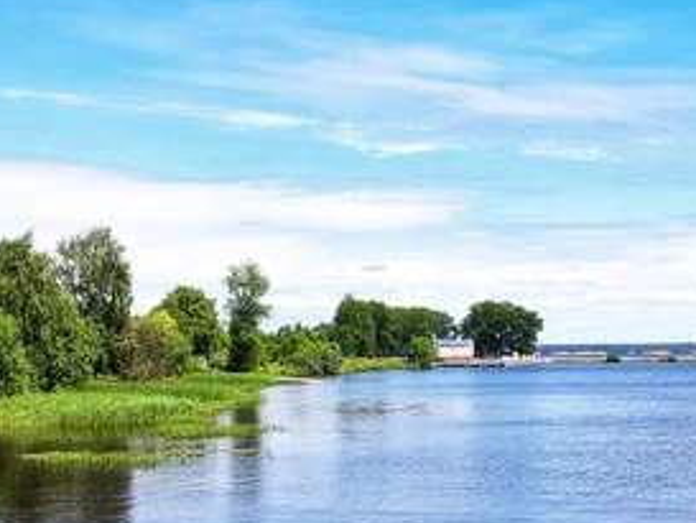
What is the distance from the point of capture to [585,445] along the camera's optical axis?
61.7m

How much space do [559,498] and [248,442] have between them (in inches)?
976

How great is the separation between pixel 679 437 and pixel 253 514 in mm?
37145

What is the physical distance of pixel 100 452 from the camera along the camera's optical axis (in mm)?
54517

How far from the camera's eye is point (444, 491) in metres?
42.9

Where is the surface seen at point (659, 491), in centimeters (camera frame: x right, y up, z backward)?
(1185, -875, -4243)

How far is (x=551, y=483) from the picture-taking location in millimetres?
45073

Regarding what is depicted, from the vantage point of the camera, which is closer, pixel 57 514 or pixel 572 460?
pixel 57 514

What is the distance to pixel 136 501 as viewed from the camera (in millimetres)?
40011

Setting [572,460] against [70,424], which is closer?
[572,460]

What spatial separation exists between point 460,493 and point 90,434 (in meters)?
30.0

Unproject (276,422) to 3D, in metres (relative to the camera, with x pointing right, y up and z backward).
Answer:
(-4.82, -10.95, -77.28)

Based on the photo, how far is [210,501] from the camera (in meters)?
39.9

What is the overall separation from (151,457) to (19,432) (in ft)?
58.6

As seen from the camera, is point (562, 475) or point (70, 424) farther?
point (70, 424)

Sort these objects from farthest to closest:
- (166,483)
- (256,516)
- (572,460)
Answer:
(572,460) → (166,483) → (256,516)

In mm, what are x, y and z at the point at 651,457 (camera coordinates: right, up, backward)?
(14887, -9639, -54715)

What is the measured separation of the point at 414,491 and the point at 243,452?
15.4 m

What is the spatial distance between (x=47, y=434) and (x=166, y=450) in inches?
485

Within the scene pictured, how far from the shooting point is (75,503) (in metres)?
39.3

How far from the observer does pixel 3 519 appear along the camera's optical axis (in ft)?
118

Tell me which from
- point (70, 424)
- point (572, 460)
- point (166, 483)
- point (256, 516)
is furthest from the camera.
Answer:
point (70, 424)

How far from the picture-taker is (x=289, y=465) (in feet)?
167
